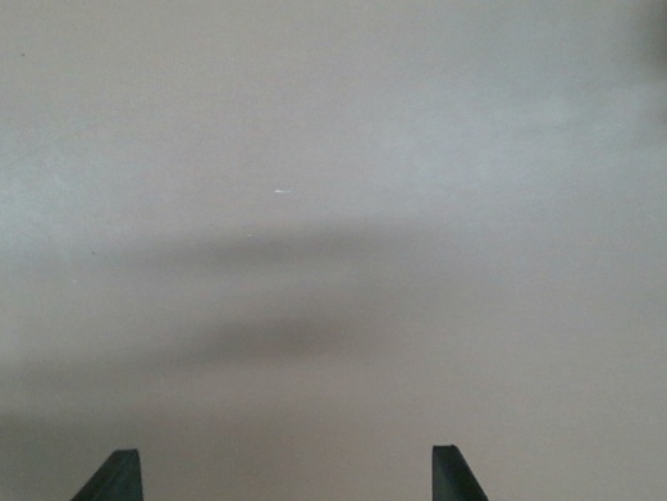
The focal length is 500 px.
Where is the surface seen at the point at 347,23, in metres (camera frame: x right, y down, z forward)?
(0.012, -0.203, 0.453)

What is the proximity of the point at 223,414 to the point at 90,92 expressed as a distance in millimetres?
352

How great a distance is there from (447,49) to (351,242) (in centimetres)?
19.2

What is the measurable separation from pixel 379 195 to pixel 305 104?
10.9 centimetres

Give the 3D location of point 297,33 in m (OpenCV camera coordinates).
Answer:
(-0.033, -0.197, 0.459)

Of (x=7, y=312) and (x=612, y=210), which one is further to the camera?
(x=7, y=312)

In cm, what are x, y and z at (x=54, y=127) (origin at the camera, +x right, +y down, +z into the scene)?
(-28.1, -12.4, 49.5)

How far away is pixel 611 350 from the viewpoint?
463 mm

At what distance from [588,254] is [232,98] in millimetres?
360

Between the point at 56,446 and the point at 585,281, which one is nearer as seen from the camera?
the point at 585,281

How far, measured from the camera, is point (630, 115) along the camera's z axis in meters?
0.437

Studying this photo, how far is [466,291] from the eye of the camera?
0.470m

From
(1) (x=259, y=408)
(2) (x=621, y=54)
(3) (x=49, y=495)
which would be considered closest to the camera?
(2) (x=621, y=54)

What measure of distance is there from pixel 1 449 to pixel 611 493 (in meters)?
0.661

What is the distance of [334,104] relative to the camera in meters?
0.463

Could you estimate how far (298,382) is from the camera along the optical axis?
0.500m

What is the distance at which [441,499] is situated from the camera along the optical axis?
13.8 centimetres

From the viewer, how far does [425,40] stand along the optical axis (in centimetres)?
44.8

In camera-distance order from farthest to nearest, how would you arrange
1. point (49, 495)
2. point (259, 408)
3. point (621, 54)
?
point (49, 495) > point (259, 408) > point (621, 54)

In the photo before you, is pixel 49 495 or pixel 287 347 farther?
pixel 49 495

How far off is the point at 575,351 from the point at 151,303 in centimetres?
42.1

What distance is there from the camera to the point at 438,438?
491mm

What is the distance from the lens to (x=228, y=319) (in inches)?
19.66
